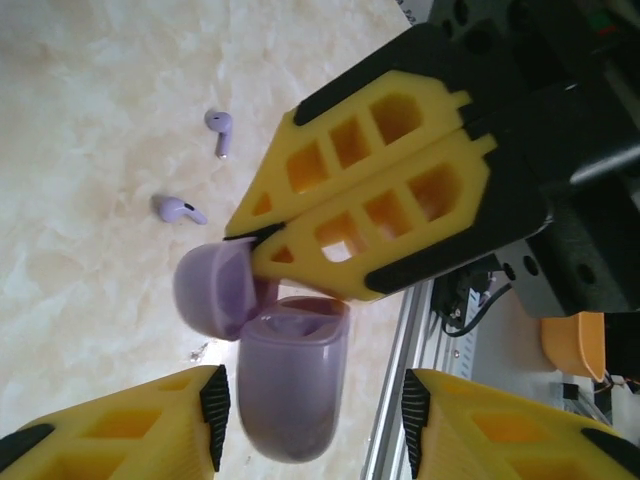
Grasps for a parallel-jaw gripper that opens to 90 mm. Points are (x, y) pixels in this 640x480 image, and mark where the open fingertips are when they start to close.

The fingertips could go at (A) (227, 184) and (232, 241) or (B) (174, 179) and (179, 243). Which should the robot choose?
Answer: B

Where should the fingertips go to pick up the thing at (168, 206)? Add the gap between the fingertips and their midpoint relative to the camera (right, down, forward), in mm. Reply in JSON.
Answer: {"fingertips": [[173, 180], [182, 242]], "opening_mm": 41, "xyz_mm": [-87, -21, 253]}

